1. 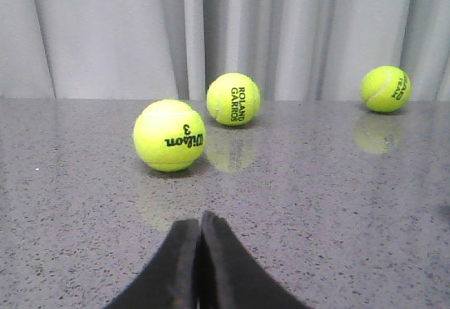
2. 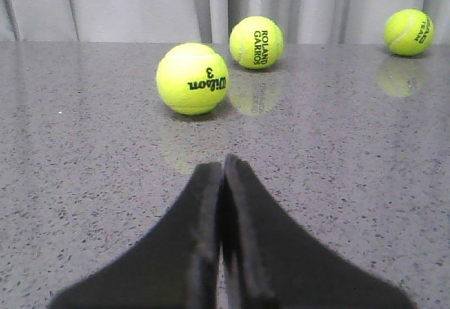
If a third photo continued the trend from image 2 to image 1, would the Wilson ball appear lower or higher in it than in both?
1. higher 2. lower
2.
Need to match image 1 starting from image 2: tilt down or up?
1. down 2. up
2.
